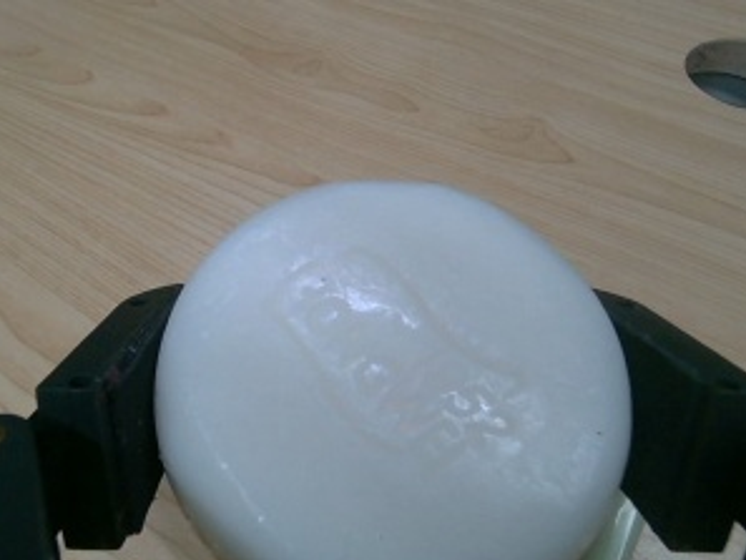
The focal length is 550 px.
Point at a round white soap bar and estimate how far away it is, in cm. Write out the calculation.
Location: (393, 380)
Edges: (156, 393), (626, 393)
Size in the image = 626 - 156 = 470 px
Physical size ≈ 6.3 cm
Distance = focal length × physical size / size in the image = 550 × 6.3 / 470 = 7.4 cm
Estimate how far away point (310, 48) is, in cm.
26.2
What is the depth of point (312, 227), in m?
0.081
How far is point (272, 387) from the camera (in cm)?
7.0
